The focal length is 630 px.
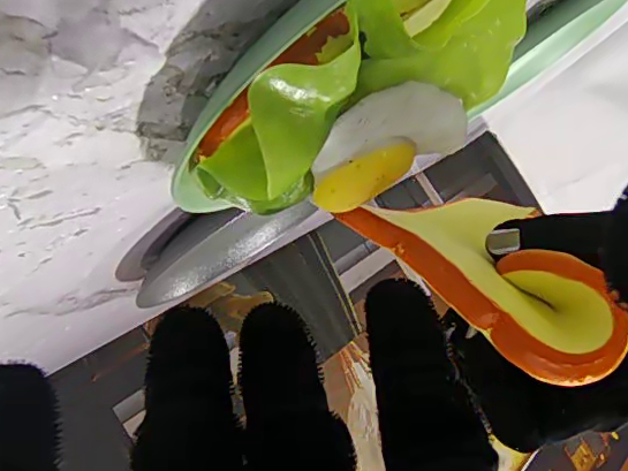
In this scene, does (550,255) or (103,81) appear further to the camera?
(550,255)

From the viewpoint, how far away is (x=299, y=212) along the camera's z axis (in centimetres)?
45.2

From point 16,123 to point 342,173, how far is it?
111mm

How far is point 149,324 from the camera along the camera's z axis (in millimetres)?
645

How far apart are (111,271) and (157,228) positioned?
4.4cm

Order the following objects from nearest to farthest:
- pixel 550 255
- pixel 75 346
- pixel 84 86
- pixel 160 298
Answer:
pixel 84 86, pixel 550 255, pixel 160 298, pixel 75 346

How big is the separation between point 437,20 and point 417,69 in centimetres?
1.9

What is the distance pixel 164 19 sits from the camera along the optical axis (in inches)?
6.41

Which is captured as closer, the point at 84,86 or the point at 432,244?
the point at 84,86

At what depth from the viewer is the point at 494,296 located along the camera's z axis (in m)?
0.25

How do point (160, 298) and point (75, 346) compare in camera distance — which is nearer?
point (160, 298)

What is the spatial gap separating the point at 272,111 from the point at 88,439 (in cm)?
49.4

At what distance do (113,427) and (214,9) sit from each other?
1.702ft

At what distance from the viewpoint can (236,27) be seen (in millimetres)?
190

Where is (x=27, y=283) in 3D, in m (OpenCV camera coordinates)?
(-0.131, 0.022, 0.284)

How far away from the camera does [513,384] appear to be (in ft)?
0.88

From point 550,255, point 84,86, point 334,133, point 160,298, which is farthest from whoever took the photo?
point 160,298

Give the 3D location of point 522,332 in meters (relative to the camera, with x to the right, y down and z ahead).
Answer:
(0.079, 0.037, 0.238)

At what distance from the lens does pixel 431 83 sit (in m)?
0.23

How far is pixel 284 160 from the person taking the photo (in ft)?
0.65

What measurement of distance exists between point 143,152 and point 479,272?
0.14 metres

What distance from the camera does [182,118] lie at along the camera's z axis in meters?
0.23

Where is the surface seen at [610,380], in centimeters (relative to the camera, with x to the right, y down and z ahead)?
(12.1, 6.0, 25.7)
